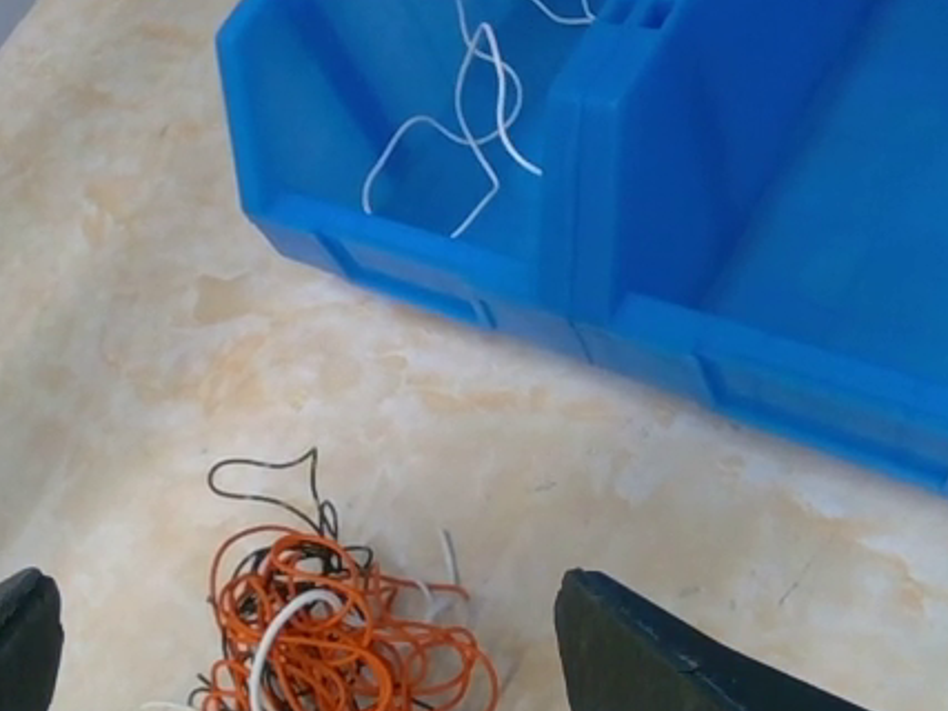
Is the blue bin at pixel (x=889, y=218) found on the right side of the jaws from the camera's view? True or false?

true

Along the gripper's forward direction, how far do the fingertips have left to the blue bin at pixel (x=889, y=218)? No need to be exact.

18 cm

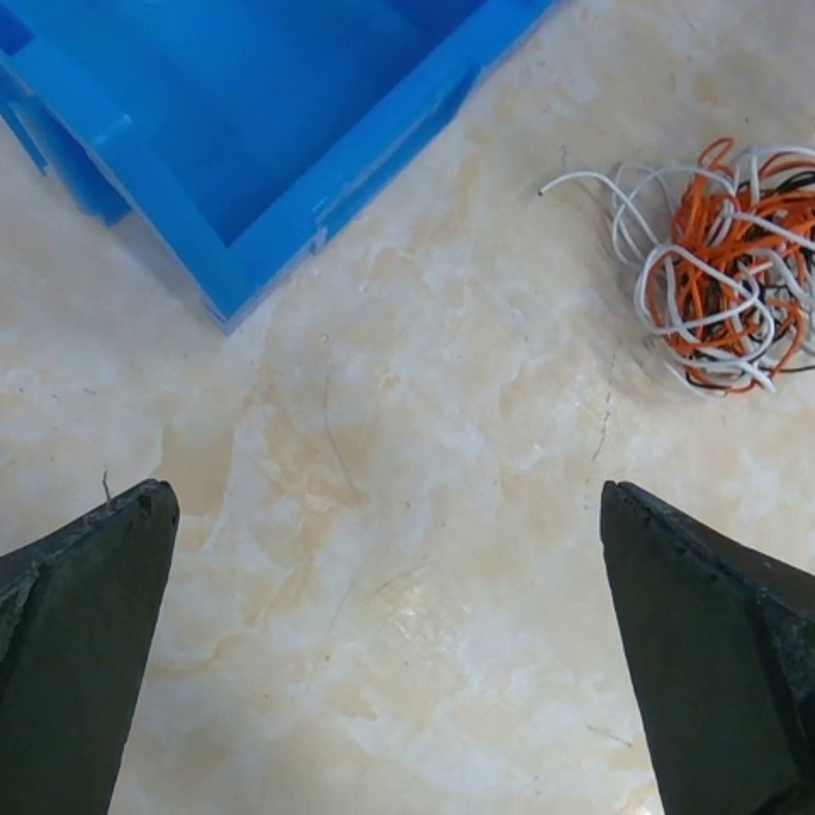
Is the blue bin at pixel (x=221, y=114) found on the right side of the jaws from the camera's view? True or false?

false

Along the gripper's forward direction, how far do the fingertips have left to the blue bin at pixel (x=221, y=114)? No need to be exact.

17 cm

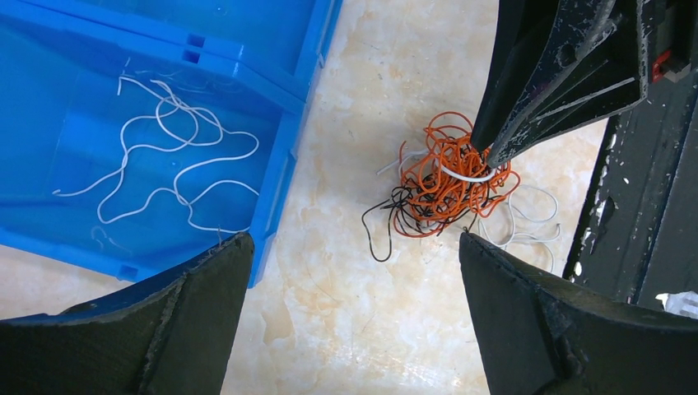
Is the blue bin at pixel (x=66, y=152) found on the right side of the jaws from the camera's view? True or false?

false

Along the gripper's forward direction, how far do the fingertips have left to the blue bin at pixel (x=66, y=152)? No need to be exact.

16 cm

